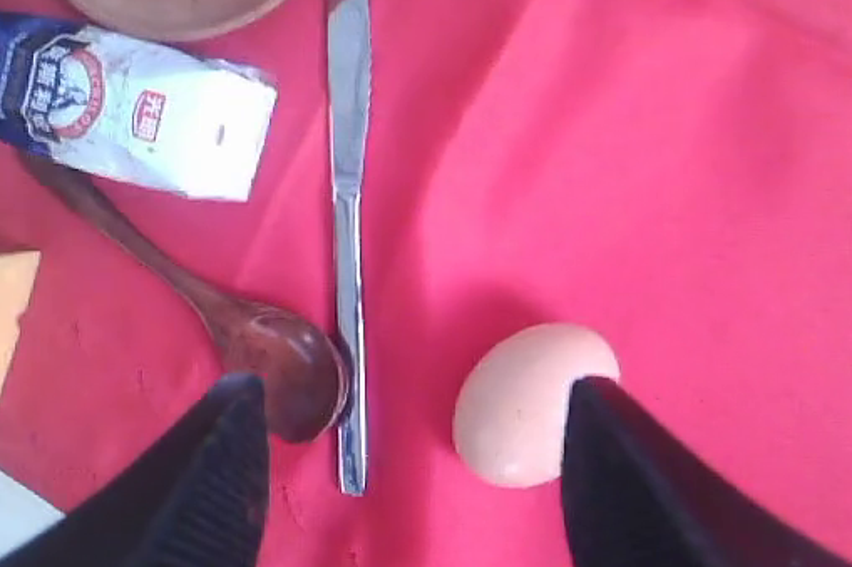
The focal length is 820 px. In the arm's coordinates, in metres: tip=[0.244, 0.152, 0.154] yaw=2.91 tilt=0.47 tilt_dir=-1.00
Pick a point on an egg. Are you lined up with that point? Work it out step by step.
Egg: at (509, 418)
Going straight down, the gripper lands at: (573, 293)
Error right in the image ≈ -0.013 m
Error up in the image ≈ -0.033 m
Image right, in the arm's axes = (cos(yaw), sin(yaw)) = (cos(2.91), sin(2.91)) = (-0.973, 0.230)
Image up, in the arm's axes = (-sin(yaw), cos(yaw)) = (-0.230, -0.973)
Move = error right × image right + error up × image up = -0.013 × (-0.973, 0.230) + (-0.033) × (-0.230, -0.973) = (0.020, 0.029) m
Target = tip + move = (0.244, 0.152) + (0.020, 0.029) = (0.264, 0.181) m
Distance to move = √(0.020² + 0.029²) = 0.035 m
Lined up (within 0.02 m)? 0.035 ≥ 0.02, so no
